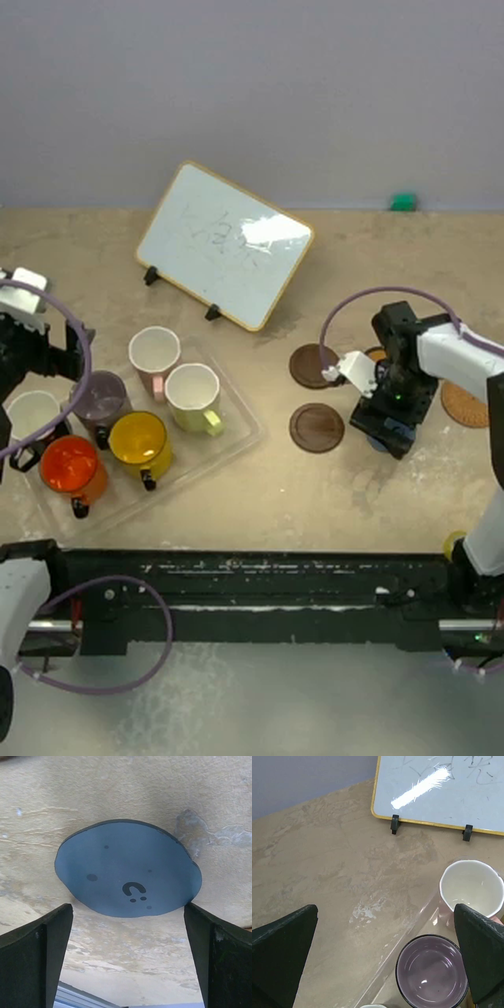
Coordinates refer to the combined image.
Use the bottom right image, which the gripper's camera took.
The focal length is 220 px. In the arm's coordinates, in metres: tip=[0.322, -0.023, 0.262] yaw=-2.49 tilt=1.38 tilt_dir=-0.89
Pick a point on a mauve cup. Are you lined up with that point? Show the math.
Mauve cup: at (432, 970)
Going straight down, the gripper lands at: (408, 956)
Gap right in the image ~ 0.030 m
Gap up in the image ~ -0.015 m
Image right, in the arm's axes = (cos(yaw), sin(yaw)) = (cos(-2.49), sin(-2.49)) = (-0.795, -0.606)
Image up, in the arm's axes = (-sin(yaw), cos(yaw)) = (0.606, -0.795)
Move = gap right * image right + gap up * image up = 0.030 * (-0.795, -0.606) + (-0.015) * (0.606, -0.795) = (-0.033, -0.006) m
Target = tip + move = (0.322, -0.023) + (-0.033, -0.006) = (0.289, -0.029) m
Distance to move = sqrt((-0.033)**2 + (-0.006)**2) = 0.034 m
Lined up (within 0.02 m)? 0.034 >= 0.02, so no
